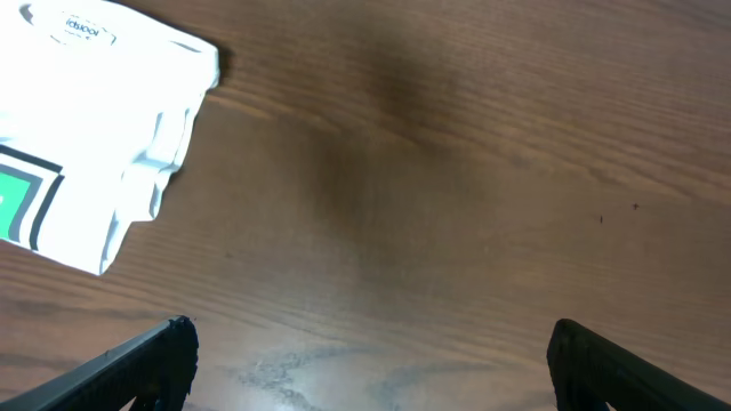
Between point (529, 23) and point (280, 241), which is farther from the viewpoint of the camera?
point (529, 23)

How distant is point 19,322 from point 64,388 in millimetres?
333

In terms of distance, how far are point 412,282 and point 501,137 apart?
6.37 inches

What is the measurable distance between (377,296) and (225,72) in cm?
24.7

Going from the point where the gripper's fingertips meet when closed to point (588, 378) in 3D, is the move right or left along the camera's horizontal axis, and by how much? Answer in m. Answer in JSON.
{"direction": "right", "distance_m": 0.048}

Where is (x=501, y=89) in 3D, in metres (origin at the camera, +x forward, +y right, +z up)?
(0.362, 0.131, 0.114)

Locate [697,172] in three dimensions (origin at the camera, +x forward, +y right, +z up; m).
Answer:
(0.363, 0.325, 0.033)

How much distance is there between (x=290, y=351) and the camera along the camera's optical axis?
30.6cm

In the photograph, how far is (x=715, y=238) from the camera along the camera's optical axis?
35.2 centimetres

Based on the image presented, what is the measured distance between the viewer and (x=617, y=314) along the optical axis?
0.33 meters

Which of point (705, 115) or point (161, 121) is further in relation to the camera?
point (705, 115)

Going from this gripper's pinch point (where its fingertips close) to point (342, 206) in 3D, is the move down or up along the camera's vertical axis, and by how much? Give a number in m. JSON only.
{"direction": "up", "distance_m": 0.034}

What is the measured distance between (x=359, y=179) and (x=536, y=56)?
8.72 inches

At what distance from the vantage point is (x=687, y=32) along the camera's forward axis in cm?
39.1

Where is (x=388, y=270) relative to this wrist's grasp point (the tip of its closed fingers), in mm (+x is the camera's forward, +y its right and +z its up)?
(228, 19, -22)

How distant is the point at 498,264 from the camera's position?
33.2 cm

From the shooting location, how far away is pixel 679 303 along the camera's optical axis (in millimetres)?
338

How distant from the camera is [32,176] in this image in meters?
0.27

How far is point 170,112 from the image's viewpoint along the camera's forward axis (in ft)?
1.04

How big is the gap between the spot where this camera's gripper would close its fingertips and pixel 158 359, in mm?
48

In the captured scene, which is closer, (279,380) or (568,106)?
(279,380)

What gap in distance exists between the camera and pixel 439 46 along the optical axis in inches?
14.40

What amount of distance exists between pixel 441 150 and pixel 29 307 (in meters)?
0.37

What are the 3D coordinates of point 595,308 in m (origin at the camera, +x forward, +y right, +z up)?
(0.331, 0.204, -0.093)

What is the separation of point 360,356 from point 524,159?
0.768ft
